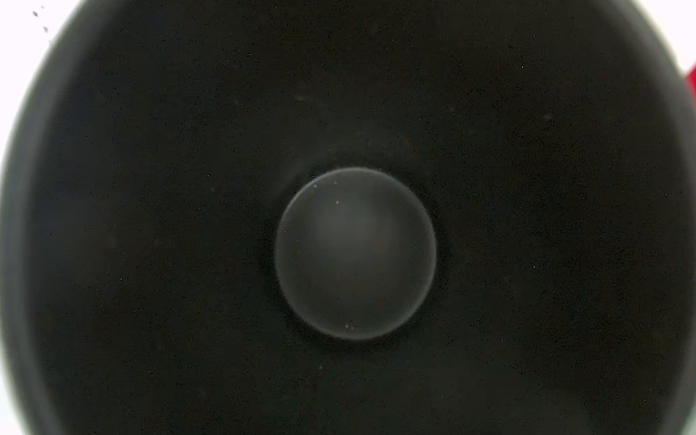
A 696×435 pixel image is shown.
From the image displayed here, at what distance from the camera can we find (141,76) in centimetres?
6.6

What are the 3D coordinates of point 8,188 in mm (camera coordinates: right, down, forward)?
(-44, -3, 54)

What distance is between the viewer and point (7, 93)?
0.727 ft

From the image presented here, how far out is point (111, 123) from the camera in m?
0.065

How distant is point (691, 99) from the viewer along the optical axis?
5.3 centimetres

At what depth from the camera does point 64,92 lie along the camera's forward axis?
5.7cm

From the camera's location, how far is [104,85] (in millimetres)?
62

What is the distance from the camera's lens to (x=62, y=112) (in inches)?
2.27

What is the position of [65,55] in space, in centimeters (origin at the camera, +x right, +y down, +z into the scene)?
(-3.8, -2.0, 5.7)

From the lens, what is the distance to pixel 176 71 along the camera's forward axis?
70 millimetres

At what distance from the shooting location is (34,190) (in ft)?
0.183
